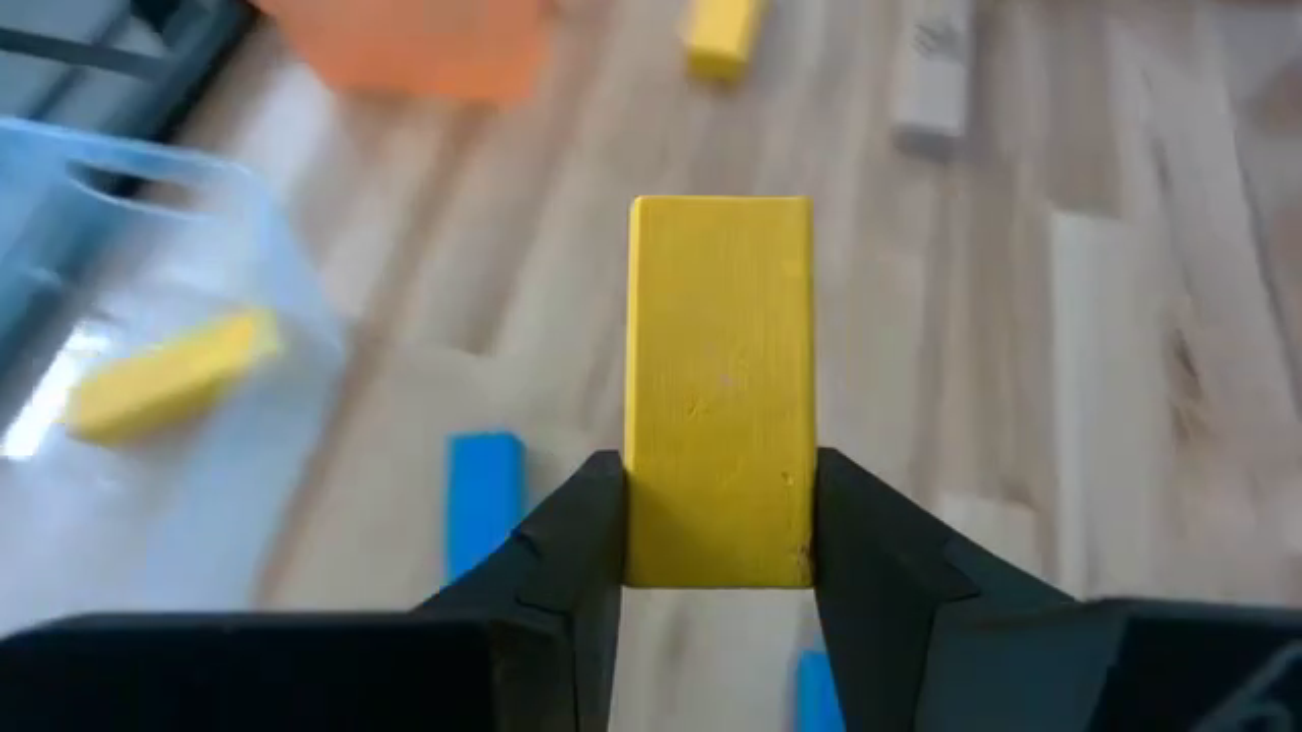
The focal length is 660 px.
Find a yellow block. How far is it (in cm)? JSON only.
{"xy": [721, 454], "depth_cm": 9.6}
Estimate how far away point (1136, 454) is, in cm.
25.1
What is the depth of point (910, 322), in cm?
27.6
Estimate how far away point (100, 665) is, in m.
0.034
